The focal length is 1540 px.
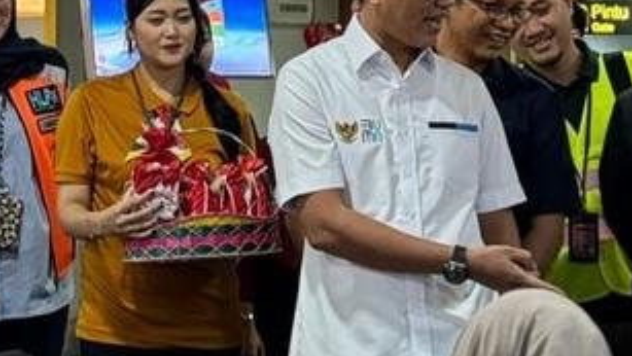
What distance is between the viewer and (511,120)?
10.0 feet

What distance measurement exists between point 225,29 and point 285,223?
12.8ft

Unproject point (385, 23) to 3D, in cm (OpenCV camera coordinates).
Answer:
(12, -27, 273)

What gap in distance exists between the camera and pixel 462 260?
2595 mm

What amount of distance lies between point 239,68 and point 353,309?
171 inches

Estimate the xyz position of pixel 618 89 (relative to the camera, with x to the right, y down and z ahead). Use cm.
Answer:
(66, -19, 343)

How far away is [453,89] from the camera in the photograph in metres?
2.78

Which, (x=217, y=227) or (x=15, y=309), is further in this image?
(x=15, y=309)

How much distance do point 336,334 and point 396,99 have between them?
0.43 m

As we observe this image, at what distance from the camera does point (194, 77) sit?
3295 mm

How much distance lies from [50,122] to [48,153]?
8 centimetres

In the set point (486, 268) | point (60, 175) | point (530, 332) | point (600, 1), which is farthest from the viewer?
point (600, 1)

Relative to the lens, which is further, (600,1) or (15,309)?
(600,1)

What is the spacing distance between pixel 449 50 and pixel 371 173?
0.45 metres

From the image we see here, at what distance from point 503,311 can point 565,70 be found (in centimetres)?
176

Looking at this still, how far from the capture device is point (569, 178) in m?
3.06

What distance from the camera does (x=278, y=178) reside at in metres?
2.74

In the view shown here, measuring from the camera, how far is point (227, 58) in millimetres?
6943

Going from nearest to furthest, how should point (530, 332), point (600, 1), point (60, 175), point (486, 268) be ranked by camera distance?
1. point (530, 332)
2. point (486, 268)
3. point (60, 175)
4. point (600, 1)

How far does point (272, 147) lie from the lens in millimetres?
2801

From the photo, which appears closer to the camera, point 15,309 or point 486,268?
point 486,268

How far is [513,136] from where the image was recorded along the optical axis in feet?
10.0

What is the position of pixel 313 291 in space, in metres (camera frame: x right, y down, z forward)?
(0.00, 0.20, 2.77)
